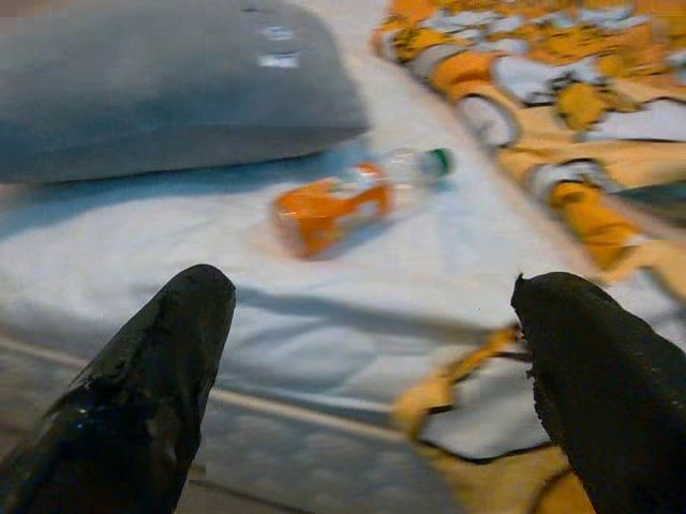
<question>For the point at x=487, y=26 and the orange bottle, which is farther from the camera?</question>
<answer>the point at x=487, y=26</answer>
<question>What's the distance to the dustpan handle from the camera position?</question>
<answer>dustpan handle not visible</answer>
